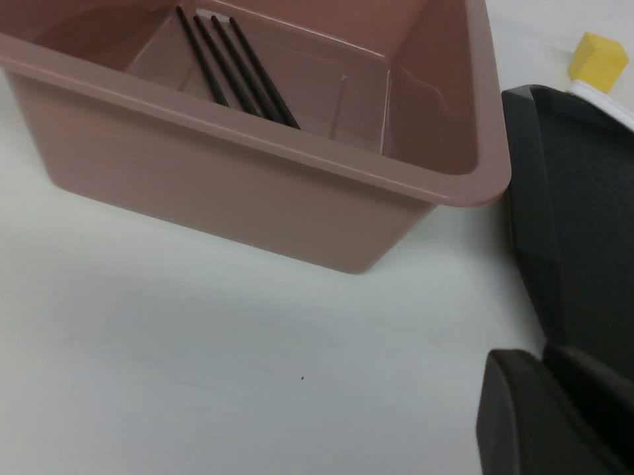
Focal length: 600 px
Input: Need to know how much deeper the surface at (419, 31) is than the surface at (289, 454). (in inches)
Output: 8.1
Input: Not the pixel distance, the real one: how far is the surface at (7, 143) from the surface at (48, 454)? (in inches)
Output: 6.5
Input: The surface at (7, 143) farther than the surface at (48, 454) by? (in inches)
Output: 3.7
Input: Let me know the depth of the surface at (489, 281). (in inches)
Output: 12.9
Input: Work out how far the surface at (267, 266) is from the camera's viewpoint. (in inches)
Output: 11.3
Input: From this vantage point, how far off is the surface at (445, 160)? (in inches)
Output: 11.0
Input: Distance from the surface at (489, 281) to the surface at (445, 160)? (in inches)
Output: 3.3
